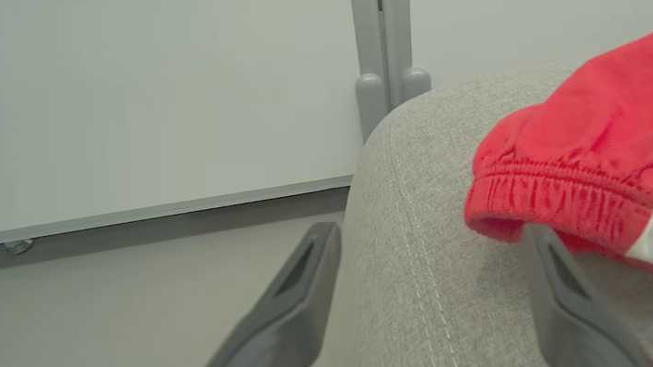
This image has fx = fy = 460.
distance camera the spot at (593,90)
[mm] Digits only.
136

Give an estimate of the distance between the spot at (397,323) and the spot at (256,264). [mm] Digits only.
519

Tell me the distance between the spot at (286,233) and the spot at (559,170). [mm] Digits only.
633

